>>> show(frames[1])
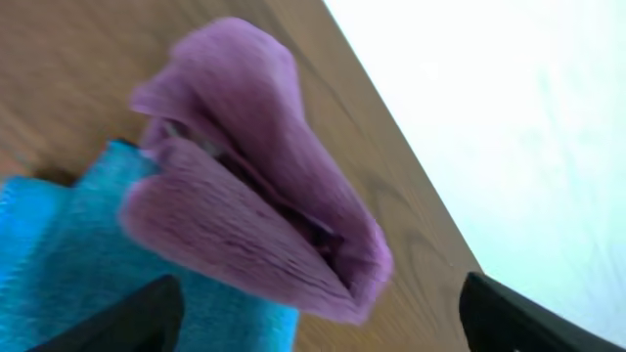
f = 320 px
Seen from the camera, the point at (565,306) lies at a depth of 51.9 cm.
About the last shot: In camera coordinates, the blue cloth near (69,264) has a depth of 12.4 cm.
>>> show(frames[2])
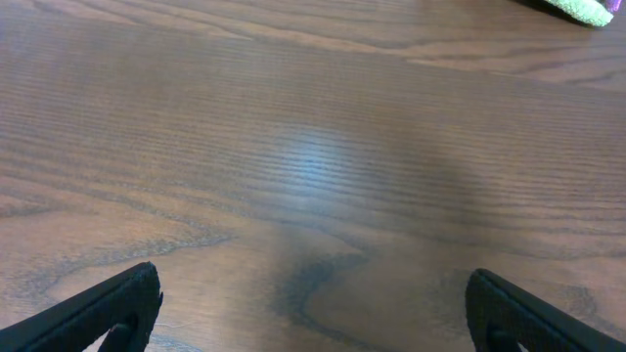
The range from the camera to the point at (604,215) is 21.5 cm.
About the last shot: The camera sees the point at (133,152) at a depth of 21.8 cm.
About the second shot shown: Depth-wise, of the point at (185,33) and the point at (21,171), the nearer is the point at (21,171).
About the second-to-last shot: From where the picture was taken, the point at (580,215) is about 40.4 cm away.
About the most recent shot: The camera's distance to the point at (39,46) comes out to 26.3 cm.
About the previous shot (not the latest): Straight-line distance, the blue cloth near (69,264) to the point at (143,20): 15.1 cm.
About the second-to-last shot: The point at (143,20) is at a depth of 19.7 cm.
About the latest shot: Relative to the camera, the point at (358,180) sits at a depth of 21.7 cm.
